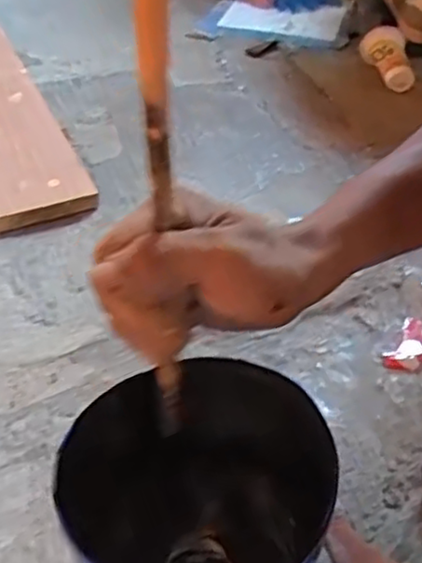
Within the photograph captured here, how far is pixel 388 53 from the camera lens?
100.8 centimetres

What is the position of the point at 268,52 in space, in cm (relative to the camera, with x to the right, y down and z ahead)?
(9.7, -38.0, 109.9)

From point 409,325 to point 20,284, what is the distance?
0.379m

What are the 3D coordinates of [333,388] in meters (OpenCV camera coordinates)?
(0.112, 0.096, 0.615)

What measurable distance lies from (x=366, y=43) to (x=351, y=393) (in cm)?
63.4

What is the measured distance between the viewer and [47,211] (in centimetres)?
73.0

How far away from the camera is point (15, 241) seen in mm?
712

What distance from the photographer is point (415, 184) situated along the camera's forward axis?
1.217ft

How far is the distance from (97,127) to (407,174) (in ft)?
1.942

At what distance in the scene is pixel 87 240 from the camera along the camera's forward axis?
0.718m

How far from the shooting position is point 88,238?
72.0 cm

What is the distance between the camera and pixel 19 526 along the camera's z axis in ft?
1.686

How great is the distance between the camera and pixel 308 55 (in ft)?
3.611

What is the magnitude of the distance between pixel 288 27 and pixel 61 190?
0.650 metres

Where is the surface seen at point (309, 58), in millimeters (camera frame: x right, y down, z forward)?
(164, -369, 1090)

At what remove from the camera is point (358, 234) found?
0.353 meters
